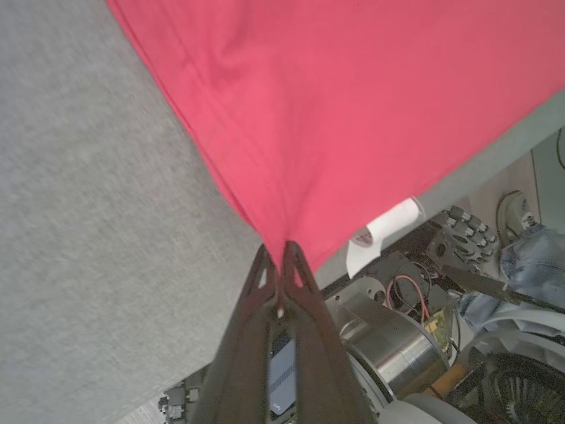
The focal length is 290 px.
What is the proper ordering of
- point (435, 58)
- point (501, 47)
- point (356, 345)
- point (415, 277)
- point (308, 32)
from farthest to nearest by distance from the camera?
point (415, 277)
point (356, 345)
point (501, 47)
point (435, 58)
point (308, 32)

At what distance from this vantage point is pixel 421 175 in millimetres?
181

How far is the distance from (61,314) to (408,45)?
231mm

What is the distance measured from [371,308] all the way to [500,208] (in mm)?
616

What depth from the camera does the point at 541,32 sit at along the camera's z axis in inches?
8.30

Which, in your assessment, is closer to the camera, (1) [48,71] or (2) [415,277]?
(1) [48,71]

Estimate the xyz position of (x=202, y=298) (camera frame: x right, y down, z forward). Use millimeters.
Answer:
(-45, 49, 160)

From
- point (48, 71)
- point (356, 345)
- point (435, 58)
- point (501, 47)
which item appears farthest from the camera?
point (356, 345)

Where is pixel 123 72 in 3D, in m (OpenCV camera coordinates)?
(-0.067, -0.059, 0.121)

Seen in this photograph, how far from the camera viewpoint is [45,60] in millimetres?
109

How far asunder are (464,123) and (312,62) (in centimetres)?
11.5

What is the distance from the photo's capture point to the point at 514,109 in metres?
0.211

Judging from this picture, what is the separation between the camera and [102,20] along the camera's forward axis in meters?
0.115

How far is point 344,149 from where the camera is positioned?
15.6 centimetres

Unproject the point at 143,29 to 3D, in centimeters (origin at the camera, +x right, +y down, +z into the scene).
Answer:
(-5.7, -7.5, 11.8)

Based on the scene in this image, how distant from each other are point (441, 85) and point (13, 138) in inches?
8.70

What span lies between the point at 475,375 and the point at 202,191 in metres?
0.300

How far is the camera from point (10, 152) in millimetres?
110

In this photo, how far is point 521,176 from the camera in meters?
0.813

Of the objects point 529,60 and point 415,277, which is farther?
point 415,277

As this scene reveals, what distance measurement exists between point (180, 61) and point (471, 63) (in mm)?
181

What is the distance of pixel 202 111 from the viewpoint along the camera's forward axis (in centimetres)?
12.8

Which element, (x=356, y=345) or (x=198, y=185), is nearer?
(x=198, y=185)
